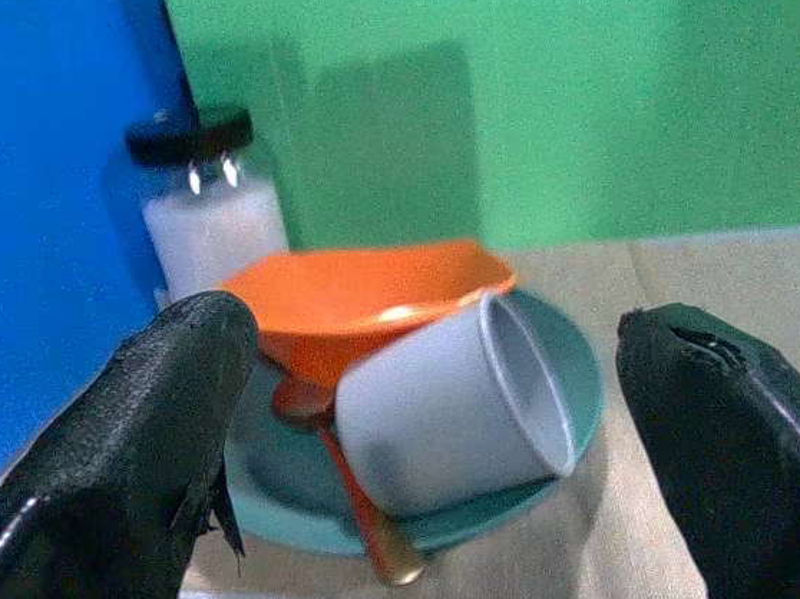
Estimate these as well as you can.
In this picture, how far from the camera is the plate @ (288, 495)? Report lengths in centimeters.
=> 27.4
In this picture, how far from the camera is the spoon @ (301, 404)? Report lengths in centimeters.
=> 31.4
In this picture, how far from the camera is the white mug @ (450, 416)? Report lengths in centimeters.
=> 21.8
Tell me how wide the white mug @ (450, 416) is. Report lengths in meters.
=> 0.070
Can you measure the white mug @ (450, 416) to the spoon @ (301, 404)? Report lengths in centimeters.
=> 12.0
